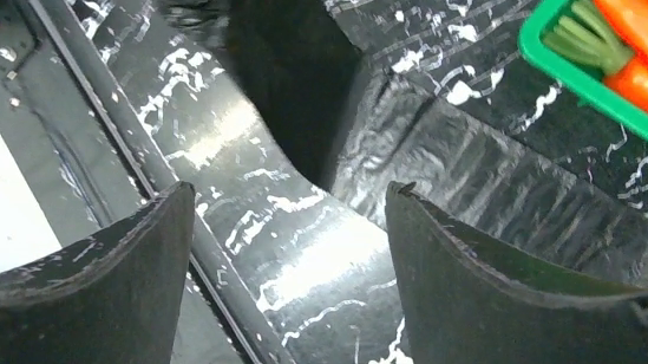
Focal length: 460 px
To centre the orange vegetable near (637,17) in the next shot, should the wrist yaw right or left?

Right

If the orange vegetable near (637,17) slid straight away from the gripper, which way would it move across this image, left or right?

Right

